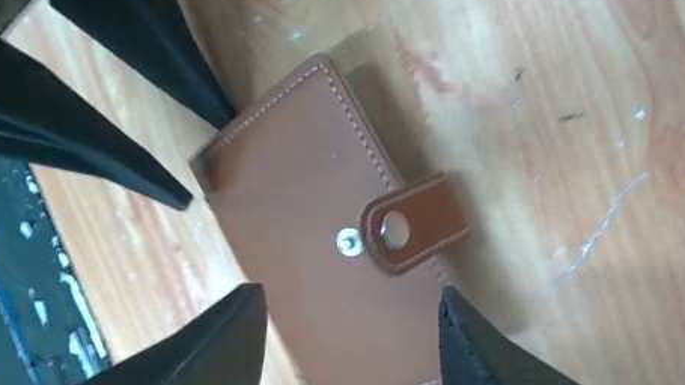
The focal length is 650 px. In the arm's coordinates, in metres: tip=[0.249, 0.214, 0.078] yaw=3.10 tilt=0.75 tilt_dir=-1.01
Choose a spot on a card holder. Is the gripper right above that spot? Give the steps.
Card holder: pixel (339, 233)
Going straight down, the gripper lands at: (396, 264)
Error right in the picture: about -0.028 m
Error up in the picture: about 0.000 m
Picture right, in the arm's axes = (cos(yaw), sin(yaw)) = (cos(3.10), sin(3.10)) = (-0.999, 0.042)
Picture up, in the arm's axes = (-sin(yaw), cos(yaw)) = (-0.042, -0.999)
Move = error right * picture right + error up * picture up = -0.028 * (-0.999, 0.042) + 0.000 * (-0.042, -0.999) = (0.028, -0.001) m
Target = tip + move = (0.249, 0.214) + (0.028, -0.001) = (0.277, 0.213) m
Length of the move = sqrt(0.028^2 + (-0.001)^2) = 0.028 m
Lined up (within 0.02 m)? 0.028 >= 0.02, so no
